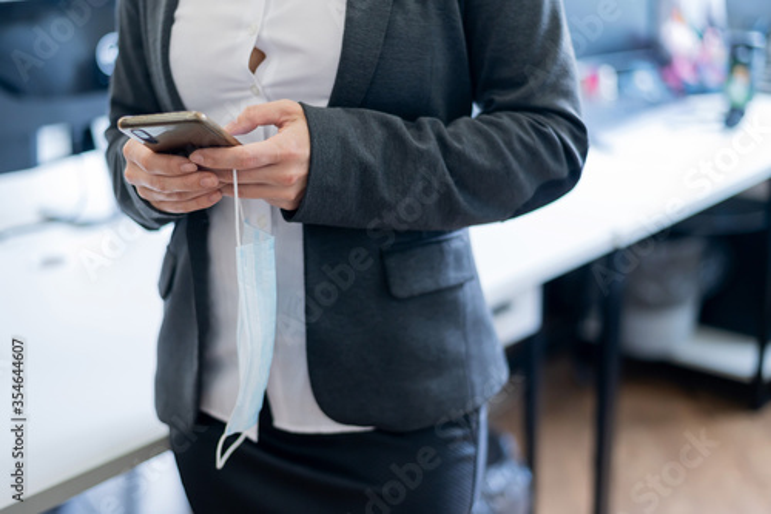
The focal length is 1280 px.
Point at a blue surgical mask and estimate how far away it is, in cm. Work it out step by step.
Location: (253, 324)
Edge pixels: (219, 466), (235, 170)
Size in pixels = sqrt((235 - 219)^2 + (466 - 170)^2) = 296 px
Real size ≈ 25.4 cm
Distance from the camera = focal length * real size / size in pixels = 1280 * 25.4 / 296 = 109.8 cm
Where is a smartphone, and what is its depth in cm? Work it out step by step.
Location: (176, 131)
Edge pixels: (117, 127), (239, 142)
Size in pixels = sqrt((239 - 117)^2 + (142 - 127)^2) = 123 px
Real size ≈ 9.5 cm
Distance from the camera = focal length * real size / size in pixels = 1280 * 9.5 / 123 = 98.9 cm
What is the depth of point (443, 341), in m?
1.152
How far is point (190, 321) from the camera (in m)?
1.186
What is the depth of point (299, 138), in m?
1.019
